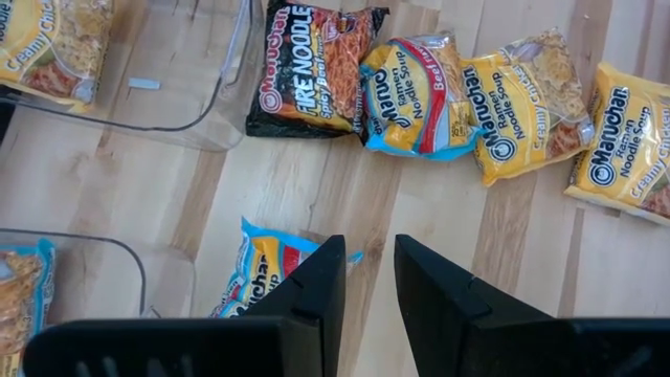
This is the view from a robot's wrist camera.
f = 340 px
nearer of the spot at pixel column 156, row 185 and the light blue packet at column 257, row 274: the light blue packet at column 257, row 274
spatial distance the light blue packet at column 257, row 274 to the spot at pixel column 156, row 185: 15.0 cm
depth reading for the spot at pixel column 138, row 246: 33.7 cm
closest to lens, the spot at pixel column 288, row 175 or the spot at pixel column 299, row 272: the spot at pixel column 299, row 272
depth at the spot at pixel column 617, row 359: 3.6 cm
